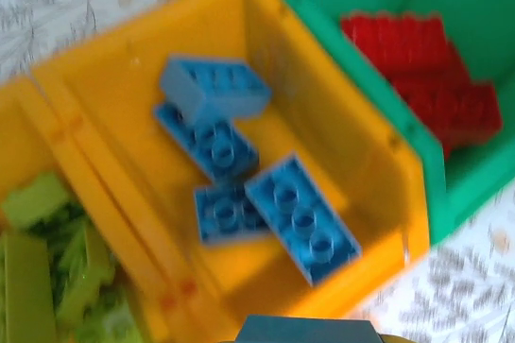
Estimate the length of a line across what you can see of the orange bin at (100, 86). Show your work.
True size ≈ 12.0 cm
Endpoints: (131, 223), (362, 95)
Size in pixels = sqrt((362 - 131)^2 + (223 - 95)^2) = 264 px
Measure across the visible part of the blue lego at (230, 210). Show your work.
True size ≈ 3.2 cm
Endpoints: (226, 185), (235, 239)
Size in pixels = sqrt((235 - 226)^2 + (239 - 185)^2) = 55 px
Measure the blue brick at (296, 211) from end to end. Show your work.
True size ≈ 6.2 cm
Endpoints: (268, 171), (337, 268)
Size in pixels = sqrt((337 - 268)^2 + (268 - 171)^2) = 119 px
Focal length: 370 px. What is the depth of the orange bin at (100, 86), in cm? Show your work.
Depth = focal length * true size / size in pixels = 370 * 12.0 / 264 = 16.8 cm
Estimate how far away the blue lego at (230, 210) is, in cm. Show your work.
Depth = focal length * true size / size in pixels = 370 * 3.2 / 55 = 21.5 cm
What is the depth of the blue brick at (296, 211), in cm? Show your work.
Depth = focal length * true size / size in pixels = 370 * 6.2 / 119 = 19.3 cm
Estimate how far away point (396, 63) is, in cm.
21.1
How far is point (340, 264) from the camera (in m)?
0.194
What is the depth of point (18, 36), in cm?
25.0
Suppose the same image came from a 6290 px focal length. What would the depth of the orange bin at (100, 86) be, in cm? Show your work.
Depth = focal length * true size / size in pixels = 6290 * 12.0 / 264 = 285.9 cm
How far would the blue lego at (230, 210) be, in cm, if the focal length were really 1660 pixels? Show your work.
Depth = focal length * true size / size in pixels = 1660 * 3.2 / 55 = 96.6 cm
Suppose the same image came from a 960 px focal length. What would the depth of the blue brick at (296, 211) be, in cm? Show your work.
Depth = focal length * true size / size in pixels = 960 * 6.2 / 119 = 50.0 cm
